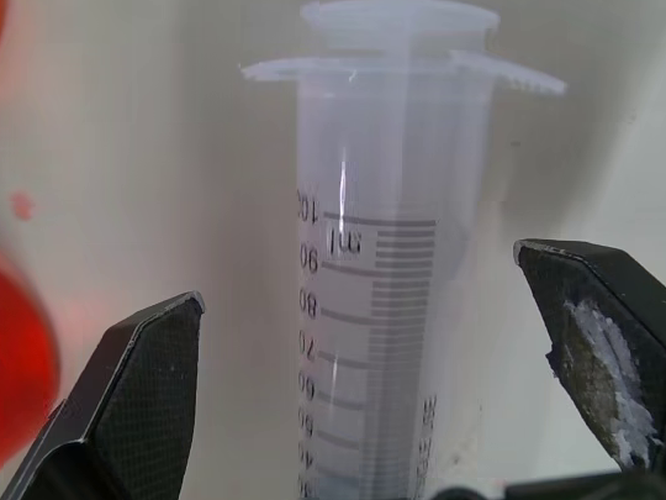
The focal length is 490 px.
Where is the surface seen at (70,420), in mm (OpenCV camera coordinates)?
(-34, 22, 60)

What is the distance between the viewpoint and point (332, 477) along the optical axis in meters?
0.10

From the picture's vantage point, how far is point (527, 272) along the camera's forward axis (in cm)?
10.2

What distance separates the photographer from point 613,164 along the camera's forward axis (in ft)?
0.34

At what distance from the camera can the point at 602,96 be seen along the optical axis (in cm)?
10.1

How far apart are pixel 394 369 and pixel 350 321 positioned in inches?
0.49

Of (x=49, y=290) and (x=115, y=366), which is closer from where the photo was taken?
(x=115, y=366)

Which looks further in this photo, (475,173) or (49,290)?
(49,290)

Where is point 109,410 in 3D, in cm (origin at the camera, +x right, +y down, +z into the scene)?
(-3.0, 2.1, 6.2)

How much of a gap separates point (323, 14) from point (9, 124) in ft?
0.32

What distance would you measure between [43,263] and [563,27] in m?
0.15

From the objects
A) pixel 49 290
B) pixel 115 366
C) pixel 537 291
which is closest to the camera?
pixel 115 366

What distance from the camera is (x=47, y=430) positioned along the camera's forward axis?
0.195ft

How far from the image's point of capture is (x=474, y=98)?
0.272 ft

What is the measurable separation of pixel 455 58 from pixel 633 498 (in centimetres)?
6.6

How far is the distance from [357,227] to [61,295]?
0.11 metres

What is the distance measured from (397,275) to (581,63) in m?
0.06

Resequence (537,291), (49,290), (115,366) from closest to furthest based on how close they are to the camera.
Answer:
1. (115,366)
2. (537,291)
3. (49,290)

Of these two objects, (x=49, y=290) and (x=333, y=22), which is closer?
(x=333, y=22)

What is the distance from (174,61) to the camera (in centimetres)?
11.7

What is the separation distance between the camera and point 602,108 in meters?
0.10

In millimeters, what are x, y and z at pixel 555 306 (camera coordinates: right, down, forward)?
(40, 10, 88)

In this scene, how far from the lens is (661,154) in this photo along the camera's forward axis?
10.2cm
